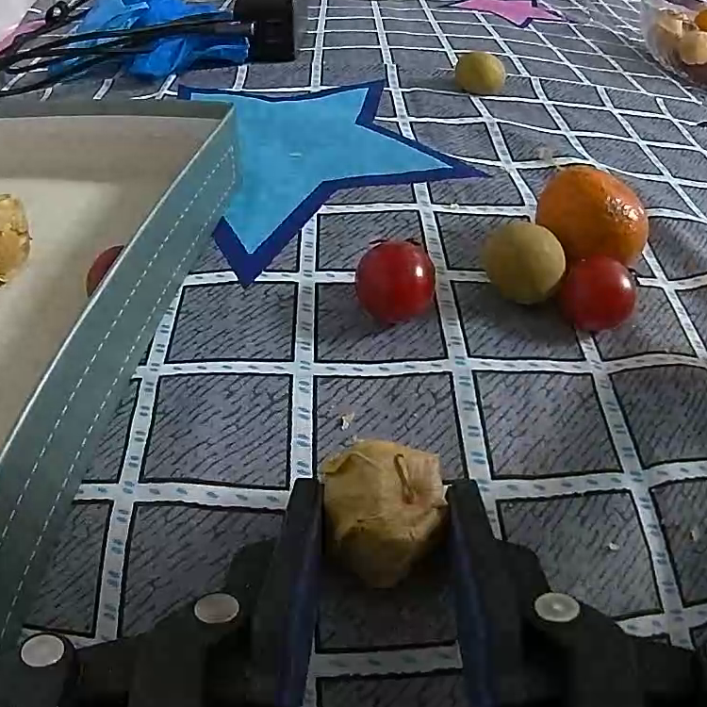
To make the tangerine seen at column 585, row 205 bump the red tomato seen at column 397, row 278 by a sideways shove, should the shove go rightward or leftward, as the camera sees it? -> leftward
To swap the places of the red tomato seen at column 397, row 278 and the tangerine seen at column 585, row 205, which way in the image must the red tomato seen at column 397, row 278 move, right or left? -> right
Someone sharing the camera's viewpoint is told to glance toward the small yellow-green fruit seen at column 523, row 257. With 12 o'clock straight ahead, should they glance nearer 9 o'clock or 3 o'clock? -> 3 o'clock
